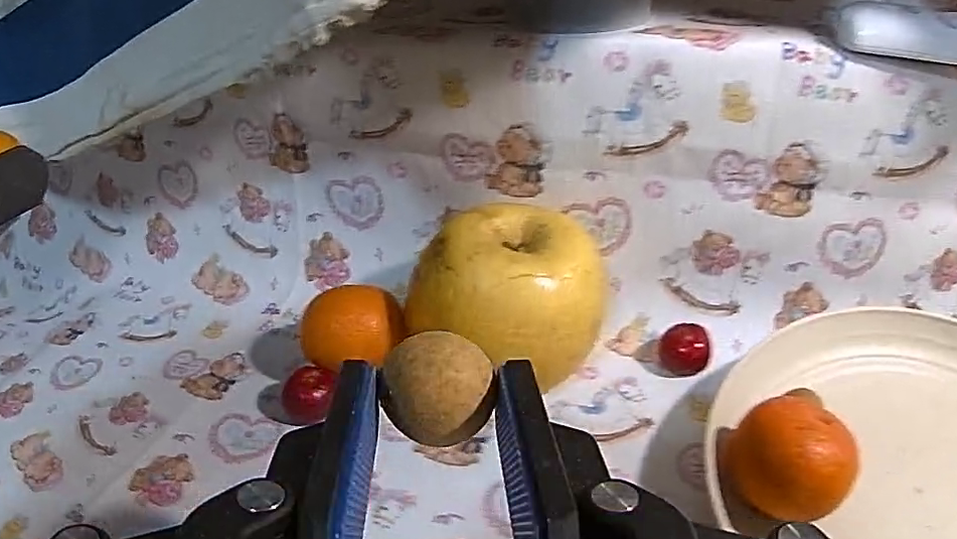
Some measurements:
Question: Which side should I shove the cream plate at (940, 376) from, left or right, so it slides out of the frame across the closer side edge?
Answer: left

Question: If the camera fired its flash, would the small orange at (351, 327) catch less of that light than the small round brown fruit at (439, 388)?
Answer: yes

